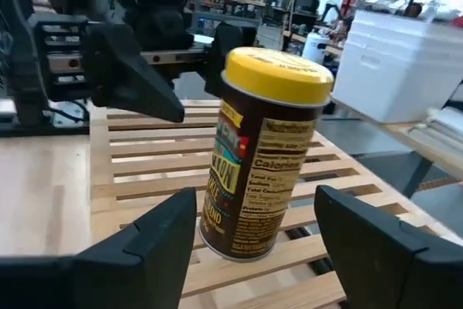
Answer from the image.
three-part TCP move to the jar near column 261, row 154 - right by 0.4 centimetres, up by 1.1 centimetres, forward by 2.2 centimetres
